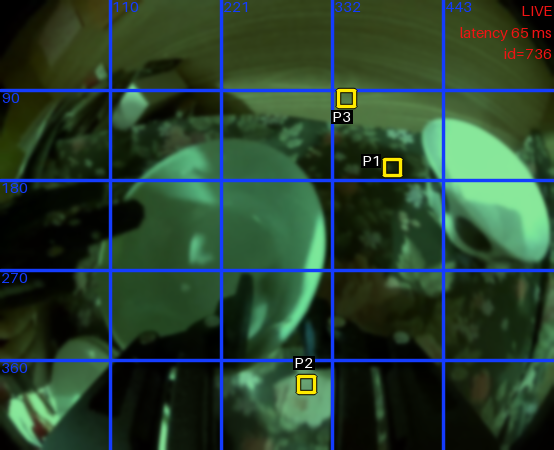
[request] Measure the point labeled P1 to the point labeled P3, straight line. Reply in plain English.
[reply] approx 0.092 m
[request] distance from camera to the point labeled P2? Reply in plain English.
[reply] Its depth is about 0.104 m.
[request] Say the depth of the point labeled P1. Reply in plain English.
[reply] It's about 0.171 m away.
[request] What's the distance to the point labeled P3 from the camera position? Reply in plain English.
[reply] Depth: 0.191 m.
